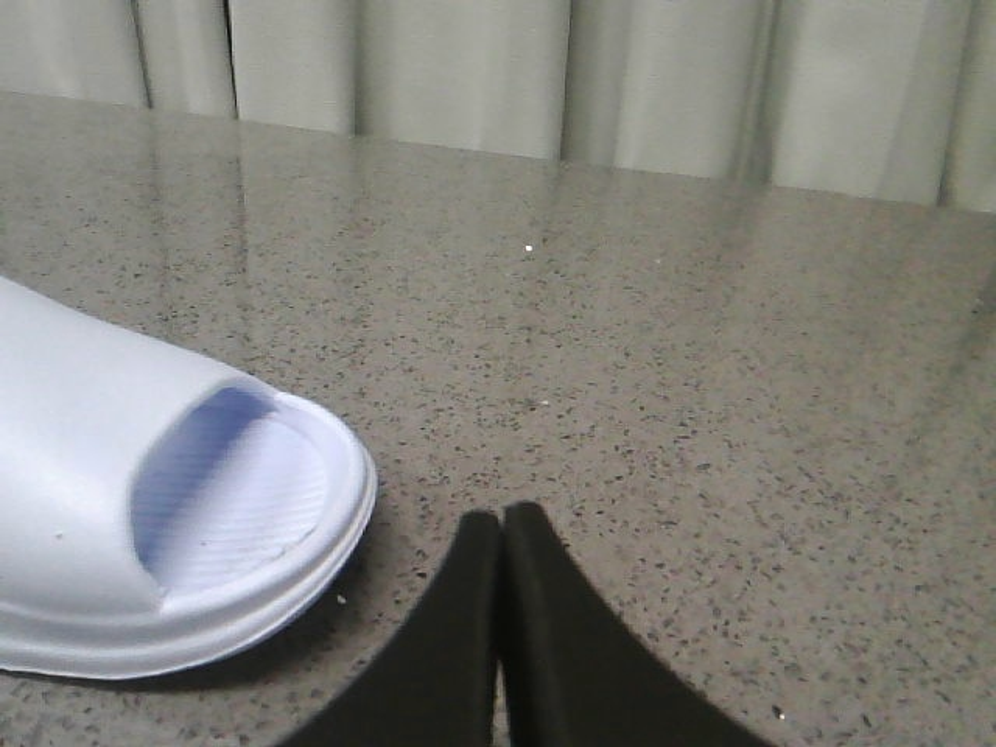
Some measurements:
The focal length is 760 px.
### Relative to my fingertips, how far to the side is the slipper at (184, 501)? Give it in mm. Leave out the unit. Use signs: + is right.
-78

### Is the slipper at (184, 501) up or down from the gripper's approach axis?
down

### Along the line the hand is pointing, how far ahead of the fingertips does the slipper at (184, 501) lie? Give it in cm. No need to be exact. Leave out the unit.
7

